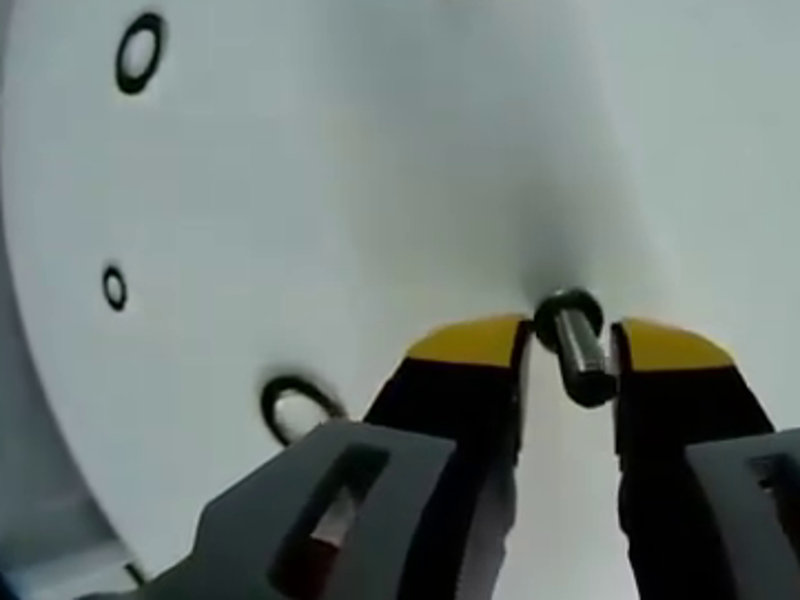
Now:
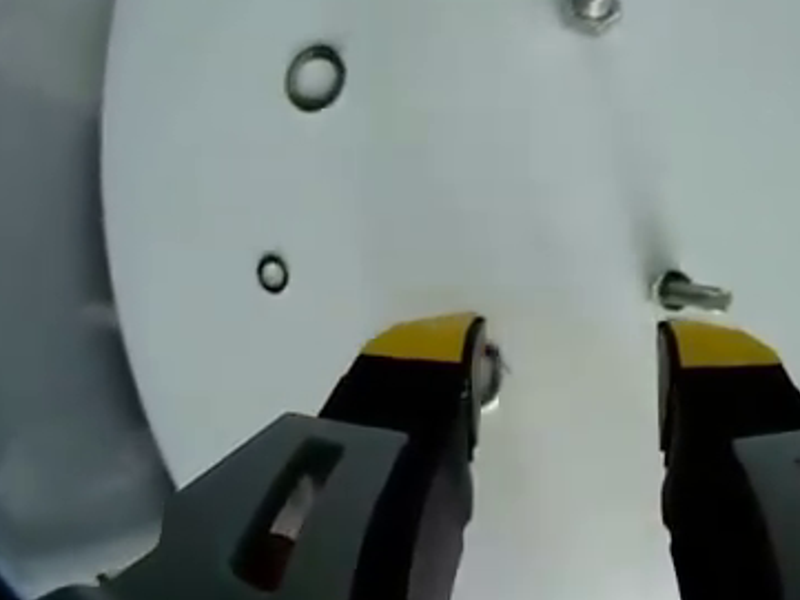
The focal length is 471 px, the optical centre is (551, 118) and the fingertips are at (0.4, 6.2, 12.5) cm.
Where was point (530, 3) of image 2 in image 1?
out of view
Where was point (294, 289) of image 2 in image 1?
[132, 304]
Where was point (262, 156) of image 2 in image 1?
[98, 150]
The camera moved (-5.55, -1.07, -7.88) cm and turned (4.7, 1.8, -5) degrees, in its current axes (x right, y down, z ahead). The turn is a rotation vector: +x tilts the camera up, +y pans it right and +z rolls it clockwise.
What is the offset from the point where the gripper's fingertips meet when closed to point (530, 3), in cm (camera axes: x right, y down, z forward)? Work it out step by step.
Match in image 1: out of view, so can't triangulate
Depth: about 23.9 cm
Right of the camera: about -1.1 cm
Down from the camera: about -6.0 cm
From the fingertips = (right, down, depth) - fingertips = (-1.1, -6.0, 23.9) - (0.4, 6.2, 12.5) = (-1.5, -12.2, 11.4) cm
Would the fingertips close on that exact spot? no
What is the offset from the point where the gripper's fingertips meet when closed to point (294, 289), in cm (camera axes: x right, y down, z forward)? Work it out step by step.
Match in image 1: (132, 304)
Lens distortion: too large to triangulate
Depth: about 18.5 cm
Right of the camera: about -12.0 cm
Down from the camera: about 8.0 cm
From the fingertips = (right, down, depth) - fingertips = (-12.0, 8.0, 18.5) - (0.4, 6.2, 12.5) = (-12.4, 1.8, 6.0) cm
Would the fingertips close on that exact spot? no
